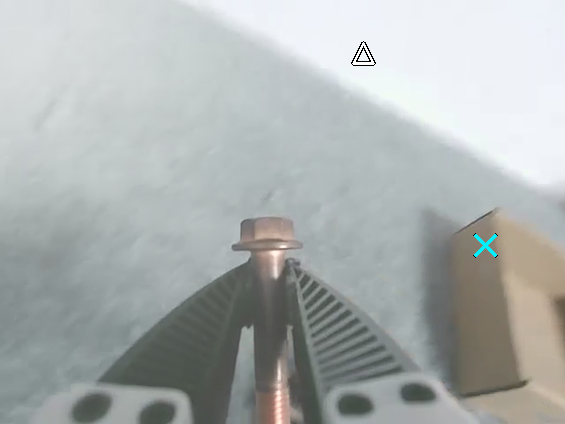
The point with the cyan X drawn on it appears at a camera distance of 311 mm.
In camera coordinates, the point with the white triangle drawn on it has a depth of 403 mm.
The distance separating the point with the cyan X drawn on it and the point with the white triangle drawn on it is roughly 221 mm.
